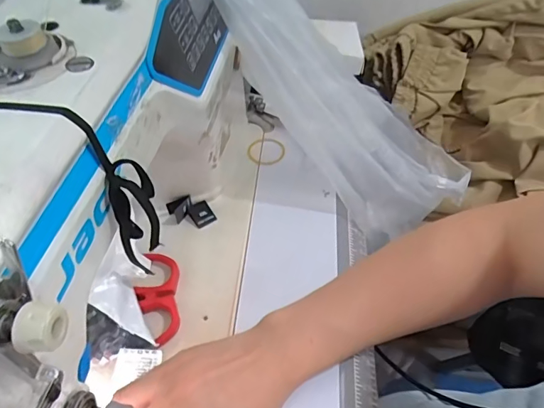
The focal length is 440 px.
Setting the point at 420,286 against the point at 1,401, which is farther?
the point at 420,286

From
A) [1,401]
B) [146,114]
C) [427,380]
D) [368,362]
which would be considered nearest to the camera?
[1,401]

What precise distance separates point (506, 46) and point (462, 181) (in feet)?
1.01

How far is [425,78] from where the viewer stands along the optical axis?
0.65 metres

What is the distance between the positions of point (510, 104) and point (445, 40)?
135mm

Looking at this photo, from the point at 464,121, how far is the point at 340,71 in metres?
0.36

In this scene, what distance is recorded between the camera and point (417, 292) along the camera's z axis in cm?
32.0

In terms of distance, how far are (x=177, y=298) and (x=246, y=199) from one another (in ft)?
0.41

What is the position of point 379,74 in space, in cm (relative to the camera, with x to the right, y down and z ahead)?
(16.0, -19.1, 65.0)

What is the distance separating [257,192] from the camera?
1.507ft

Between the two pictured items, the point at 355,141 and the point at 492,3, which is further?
the point at 492,3

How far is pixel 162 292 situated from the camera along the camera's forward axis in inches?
14.56

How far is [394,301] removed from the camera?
319 millimetres

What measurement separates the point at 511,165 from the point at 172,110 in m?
0.49

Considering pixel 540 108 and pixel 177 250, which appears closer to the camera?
pixel 177 250

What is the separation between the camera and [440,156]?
1.751 feet

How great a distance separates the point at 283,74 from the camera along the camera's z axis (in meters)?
0.37

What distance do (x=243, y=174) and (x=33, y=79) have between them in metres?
0.28

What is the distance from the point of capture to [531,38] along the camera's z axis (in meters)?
0.65

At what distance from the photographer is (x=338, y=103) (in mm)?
407

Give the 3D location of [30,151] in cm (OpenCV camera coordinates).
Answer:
(-9.6, -2.1, 17.5)

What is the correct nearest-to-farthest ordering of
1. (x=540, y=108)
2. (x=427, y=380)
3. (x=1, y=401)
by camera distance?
1. (x=1, y=401)
2. (x=540, y=108)
3. (x=427, y=380)

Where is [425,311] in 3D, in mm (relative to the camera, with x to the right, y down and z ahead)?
(113, 79, 321)
